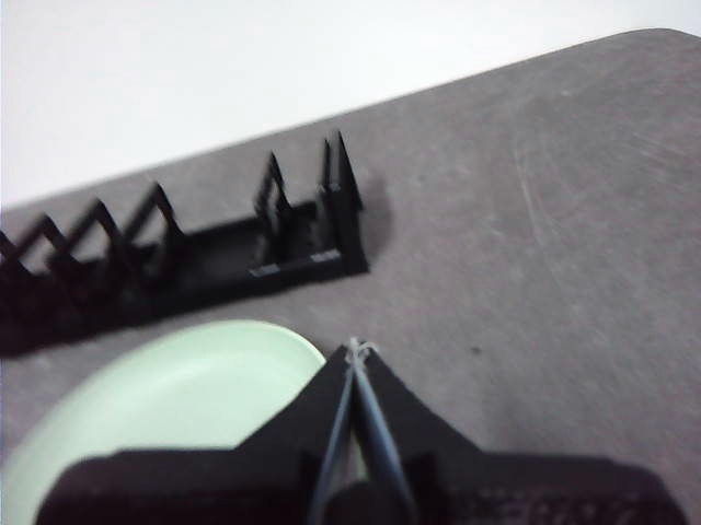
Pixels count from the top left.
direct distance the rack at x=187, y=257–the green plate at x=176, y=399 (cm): 18
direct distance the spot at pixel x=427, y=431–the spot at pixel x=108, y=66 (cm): 76
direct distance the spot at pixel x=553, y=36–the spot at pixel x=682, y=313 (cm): 54
